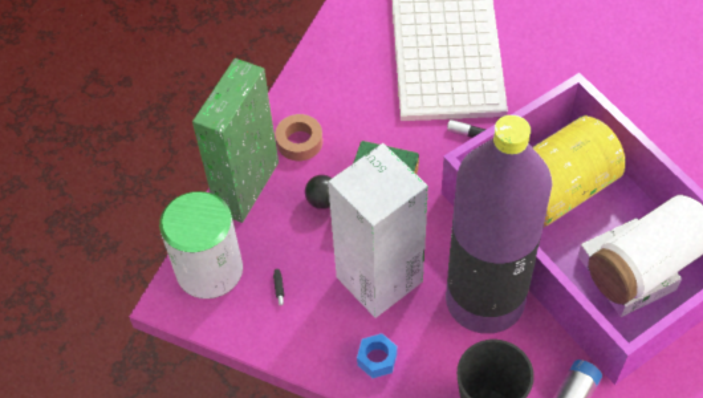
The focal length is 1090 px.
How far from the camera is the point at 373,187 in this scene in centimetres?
104.2

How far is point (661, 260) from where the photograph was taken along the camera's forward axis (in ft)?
3.64

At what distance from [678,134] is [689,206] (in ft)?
0.62

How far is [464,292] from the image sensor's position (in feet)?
3.64

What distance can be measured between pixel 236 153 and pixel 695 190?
49.8 centimetres

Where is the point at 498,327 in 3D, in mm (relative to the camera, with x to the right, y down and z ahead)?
(157, 137, 1155)

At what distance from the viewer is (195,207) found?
113.5 centimetres

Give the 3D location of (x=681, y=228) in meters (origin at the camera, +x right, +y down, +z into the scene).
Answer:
(0.344, 0.031, 1.122)

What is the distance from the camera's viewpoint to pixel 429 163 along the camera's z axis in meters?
1.29

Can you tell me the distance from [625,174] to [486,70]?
0.21 m

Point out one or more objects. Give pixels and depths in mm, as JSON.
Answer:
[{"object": "box", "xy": [378, 228], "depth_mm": 1032}, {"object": "cup", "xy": [492, 385], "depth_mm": 1119}, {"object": "jar", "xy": [651, 250], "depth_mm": 1108}]

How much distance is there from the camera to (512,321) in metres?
1.16

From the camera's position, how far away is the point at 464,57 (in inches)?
53.50

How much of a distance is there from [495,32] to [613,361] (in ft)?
1.56

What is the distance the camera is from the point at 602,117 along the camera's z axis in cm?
125.0
